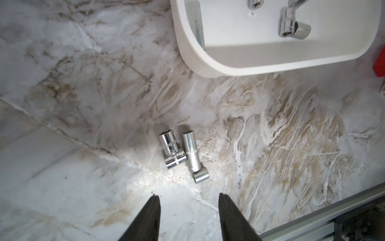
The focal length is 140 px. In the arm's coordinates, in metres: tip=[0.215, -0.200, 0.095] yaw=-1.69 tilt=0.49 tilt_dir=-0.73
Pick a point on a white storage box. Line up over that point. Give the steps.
White storage box: at (208, 66)
Spot straight below the gripper: (173, 166)
Offset right in the picture: about 0.022 m
Offset up in the picture: about 0.093 m
Picture right, in the arm's axes = (cos(yaw), sin(yaw)) = (cos(-1.69), sin(-1.69)) = (-0.119, -0.993)
Picture up, in the arm's axes = (-sin(yaw), cos(yaw)) = (0.993, -0.119)
Move = offset right * picture right + offset up * picture up = 0.022 * (-0.119, -0.993) + 0.093 * (0.993, -0.119) = (0.090, -0.033) m
Goal = tip + move = (0.215, -0.200) + (0.090, -0.033) = (0.305, -0.233) m
Distance to move = sqrt(0.090^2 + (-0.033)^2) = 0.096 m
Lined up to begin with (within 0.02 m)? 0.096 >= 0.02, so no
